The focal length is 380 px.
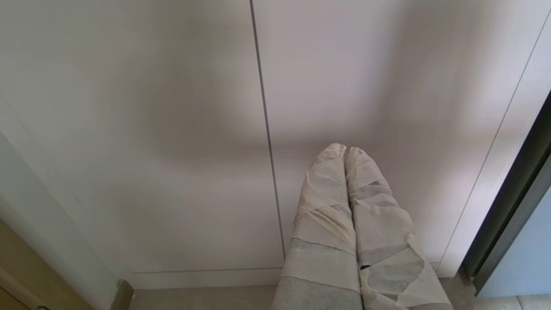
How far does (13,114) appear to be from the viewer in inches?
28.18

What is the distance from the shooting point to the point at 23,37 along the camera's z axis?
615 millimetres

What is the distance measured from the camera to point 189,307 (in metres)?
1.166

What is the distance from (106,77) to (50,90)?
10.4 cm

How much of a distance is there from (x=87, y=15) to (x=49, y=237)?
1.686 feet

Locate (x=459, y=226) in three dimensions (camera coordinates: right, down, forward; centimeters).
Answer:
(49.1, 18.9, 95.1)

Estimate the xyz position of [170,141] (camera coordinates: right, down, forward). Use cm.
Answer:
(-20.5, -2.6, 76.4)

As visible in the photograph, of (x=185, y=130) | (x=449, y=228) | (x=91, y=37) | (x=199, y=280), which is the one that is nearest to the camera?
(x=91, y=37)

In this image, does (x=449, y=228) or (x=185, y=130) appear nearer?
(x=185, y=130)

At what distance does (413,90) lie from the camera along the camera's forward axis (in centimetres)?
66.8

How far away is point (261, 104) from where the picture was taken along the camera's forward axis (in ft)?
2.289

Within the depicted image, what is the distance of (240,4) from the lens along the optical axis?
1.878 ft

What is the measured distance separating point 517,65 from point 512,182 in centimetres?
34.0

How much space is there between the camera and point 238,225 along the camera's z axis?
96.1 centimetres

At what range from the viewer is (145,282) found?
117.6 centimetres

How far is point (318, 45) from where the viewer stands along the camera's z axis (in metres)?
0.615

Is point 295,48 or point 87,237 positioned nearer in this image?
point 295,48

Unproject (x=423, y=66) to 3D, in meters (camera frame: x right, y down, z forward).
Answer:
(0.254, -0.152, 0.635)

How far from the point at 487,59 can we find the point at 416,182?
1.033 ft

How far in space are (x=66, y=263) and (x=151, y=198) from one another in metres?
0.255

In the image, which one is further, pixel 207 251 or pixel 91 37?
pixel 207 251

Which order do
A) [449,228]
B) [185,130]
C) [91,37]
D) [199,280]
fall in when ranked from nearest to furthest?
[91,37] < [185,130] < [449,228] < [199,280]

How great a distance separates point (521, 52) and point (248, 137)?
1.668 feet
